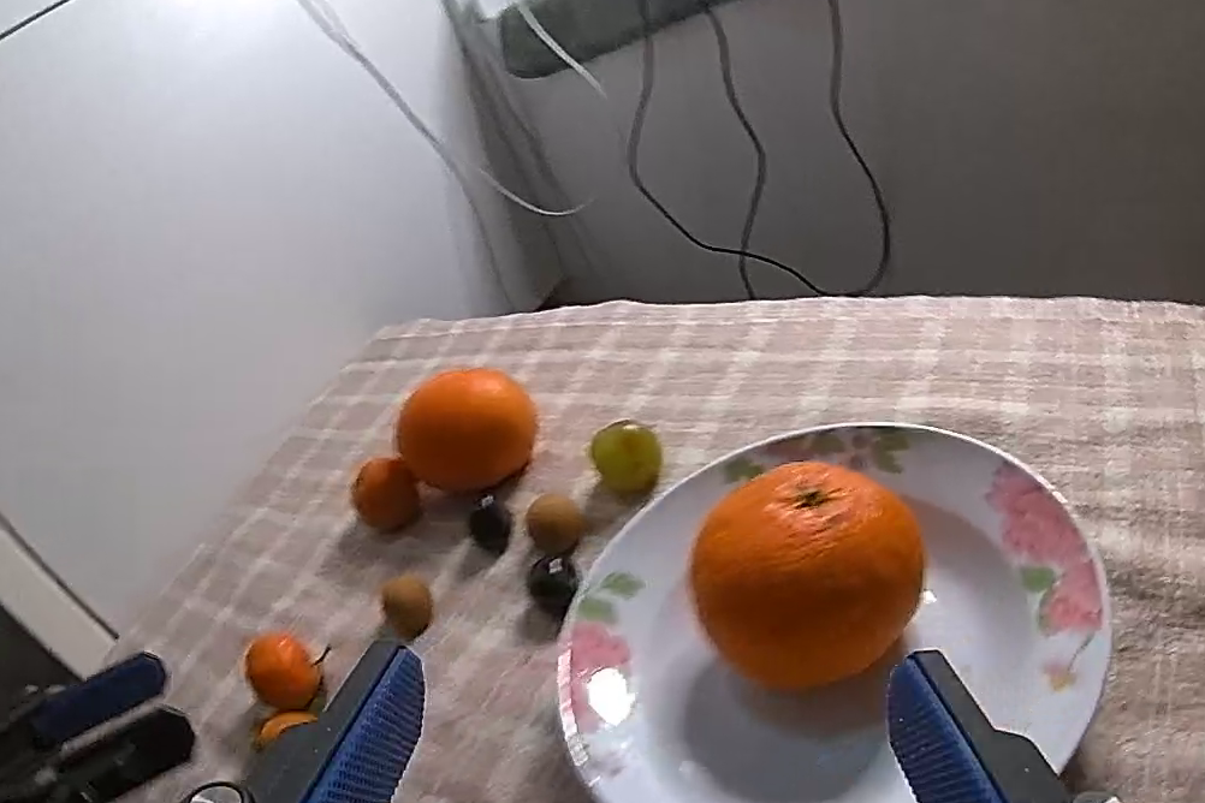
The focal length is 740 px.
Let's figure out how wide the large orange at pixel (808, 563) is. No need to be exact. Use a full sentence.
Measured across, the large orange at pixel (808, 563) comes to 73 millimeters.
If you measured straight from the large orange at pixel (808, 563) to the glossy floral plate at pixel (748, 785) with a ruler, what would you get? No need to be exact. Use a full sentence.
The large orange at pixel (808, 563) and the glossy floral plate at pixel (748, 785) are 73 millimeters apart.
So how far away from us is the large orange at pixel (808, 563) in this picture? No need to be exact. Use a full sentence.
The distance between the lens and the large orange at pixel (808, 563) is 210 millimeters.
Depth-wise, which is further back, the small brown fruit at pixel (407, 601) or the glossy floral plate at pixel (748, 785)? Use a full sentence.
Of the small brown fruit at pixel (407, 601) and the glossy floral plate at pixel (748, 785), the more distant from the viewpoint is the small brown fruit.
